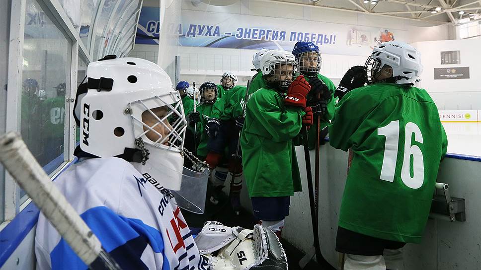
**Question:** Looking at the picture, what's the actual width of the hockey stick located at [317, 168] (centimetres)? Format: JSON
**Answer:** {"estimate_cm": 2.7}

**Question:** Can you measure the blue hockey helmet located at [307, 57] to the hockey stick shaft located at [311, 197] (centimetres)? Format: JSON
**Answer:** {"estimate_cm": 88.5}

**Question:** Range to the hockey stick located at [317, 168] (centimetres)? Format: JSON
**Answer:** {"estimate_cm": 257.1}

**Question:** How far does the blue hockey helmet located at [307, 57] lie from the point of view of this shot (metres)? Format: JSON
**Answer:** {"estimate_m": 2.712}

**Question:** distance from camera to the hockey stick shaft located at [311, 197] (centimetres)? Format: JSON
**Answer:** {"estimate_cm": 253.4}

